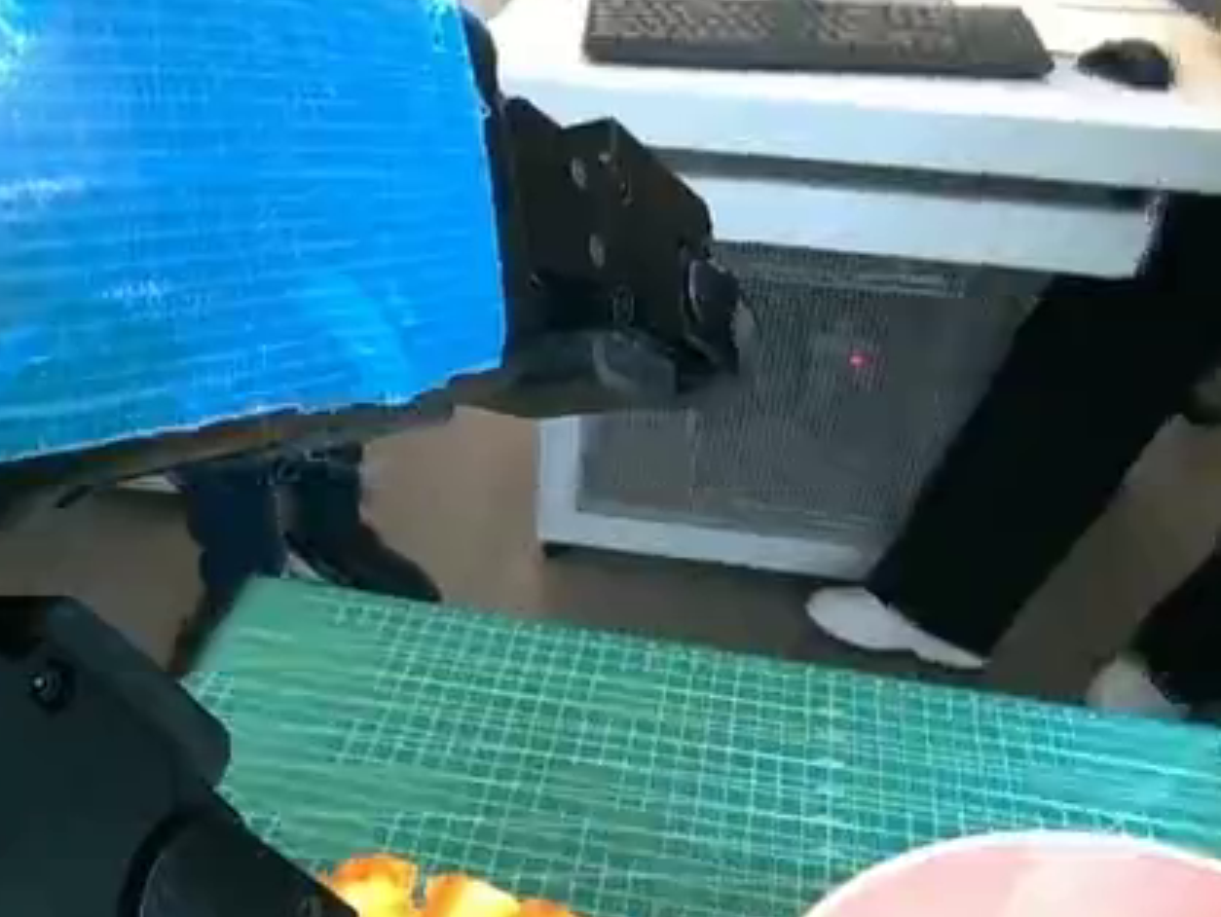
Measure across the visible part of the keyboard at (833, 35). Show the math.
Physical size: about 41.9 cm
Edges: (585, 26), (1041, 43)
Size in pixels = sqrt((1041 - 585)^2 + (43 - 26)^2) = 456 px
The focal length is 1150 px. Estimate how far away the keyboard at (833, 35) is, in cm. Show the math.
Distance = focal length * physical size / size in pixels = 1150 * 41.9 / 456 = 105.7 cm
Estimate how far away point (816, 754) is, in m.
0.456
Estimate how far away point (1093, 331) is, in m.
1.131
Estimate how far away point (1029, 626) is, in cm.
156.9
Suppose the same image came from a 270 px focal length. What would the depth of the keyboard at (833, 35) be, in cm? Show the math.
Distance = focal length * physical size / size in pixels = 270 * 41.9 / 456 = 24.8 cm
